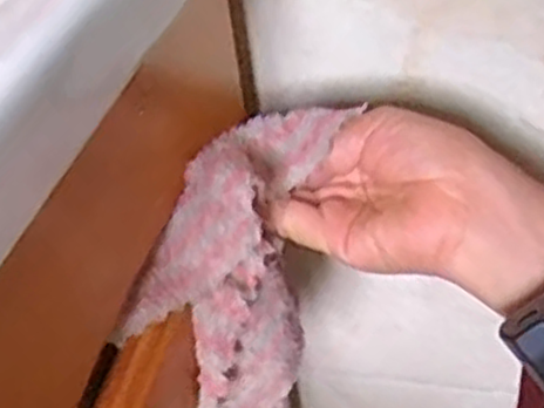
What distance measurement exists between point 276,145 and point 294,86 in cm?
10.5

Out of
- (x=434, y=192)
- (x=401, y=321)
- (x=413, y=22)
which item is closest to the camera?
(x=434, y=192)

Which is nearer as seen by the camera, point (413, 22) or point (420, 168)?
point (420, 168)

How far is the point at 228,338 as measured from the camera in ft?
1.34

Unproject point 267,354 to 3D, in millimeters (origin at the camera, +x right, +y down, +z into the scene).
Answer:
(-2, 73, 426)

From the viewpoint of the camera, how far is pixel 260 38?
513 mm

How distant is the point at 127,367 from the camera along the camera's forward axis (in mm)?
368

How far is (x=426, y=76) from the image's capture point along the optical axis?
0.51 meters

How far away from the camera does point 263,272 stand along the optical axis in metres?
0.41

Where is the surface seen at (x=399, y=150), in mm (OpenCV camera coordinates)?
(59, -24, 405)

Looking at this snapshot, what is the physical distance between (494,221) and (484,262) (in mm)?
19

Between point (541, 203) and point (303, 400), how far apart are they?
0.38 m

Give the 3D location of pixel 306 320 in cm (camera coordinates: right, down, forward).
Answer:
(2.7, 9.0, 67.2)

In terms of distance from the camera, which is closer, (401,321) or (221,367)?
(221,367)

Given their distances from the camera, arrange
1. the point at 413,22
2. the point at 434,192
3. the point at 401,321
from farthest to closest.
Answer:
the point at 401,321, the point at 413,22, the point at 434,192

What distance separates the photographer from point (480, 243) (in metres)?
0.38

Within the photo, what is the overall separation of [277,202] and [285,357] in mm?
78

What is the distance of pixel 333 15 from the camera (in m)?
0.50

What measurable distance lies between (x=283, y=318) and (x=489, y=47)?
191 mm

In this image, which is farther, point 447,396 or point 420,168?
point 447,396

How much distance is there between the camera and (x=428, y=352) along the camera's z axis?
2.133 ft

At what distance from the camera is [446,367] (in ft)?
2.14

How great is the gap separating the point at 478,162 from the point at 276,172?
0.314 feet
